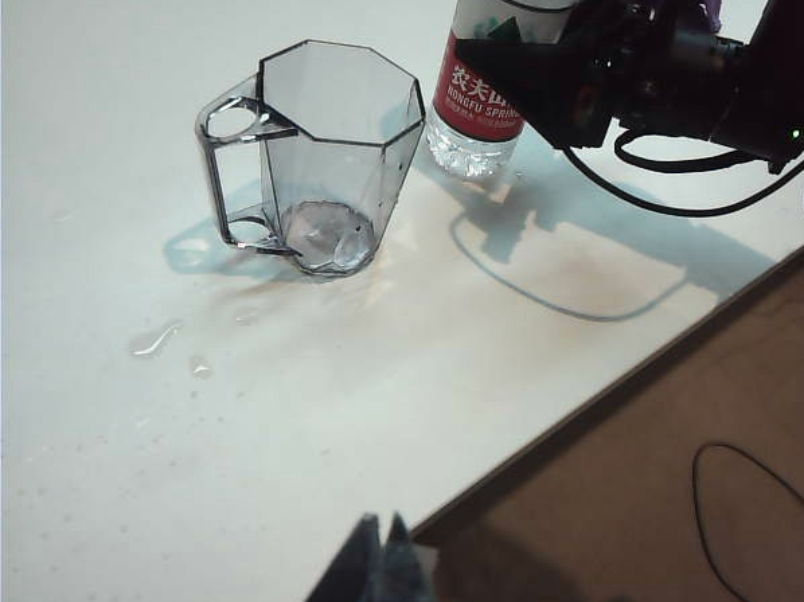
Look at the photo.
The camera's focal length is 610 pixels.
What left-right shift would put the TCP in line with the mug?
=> Left by 43 mm.
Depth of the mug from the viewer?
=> 277 mm.
